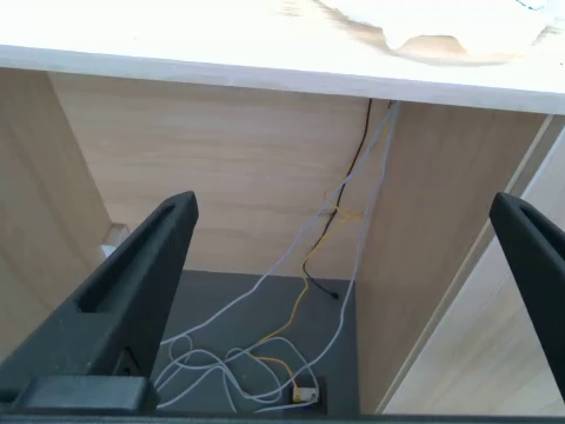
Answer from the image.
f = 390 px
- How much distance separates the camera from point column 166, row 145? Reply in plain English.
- In this image, the depth of point column 166, row 145 is roughly 0.961 metres.
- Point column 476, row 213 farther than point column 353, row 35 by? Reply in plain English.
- Subtracting the depth of point column 353, row 35 from that of point column 476, row 213 gives 0.108 metres.
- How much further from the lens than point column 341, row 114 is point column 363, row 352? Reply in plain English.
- In this image, point column 363, row 352 is behind point column 341, row 114 by roughly 0.169 metres.
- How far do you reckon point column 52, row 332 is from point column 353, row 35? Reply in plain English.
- Straight-line distance, point column 52, row 332 to point column 353, row 35: 0.312 metres.
